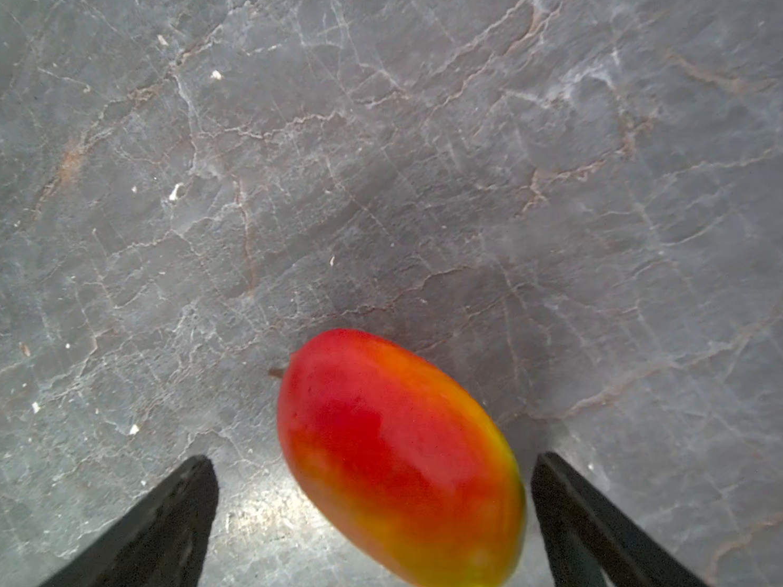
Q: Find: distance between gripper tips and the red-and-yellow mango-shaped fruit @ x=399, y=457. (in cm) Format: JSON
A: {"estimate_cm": 1.4}
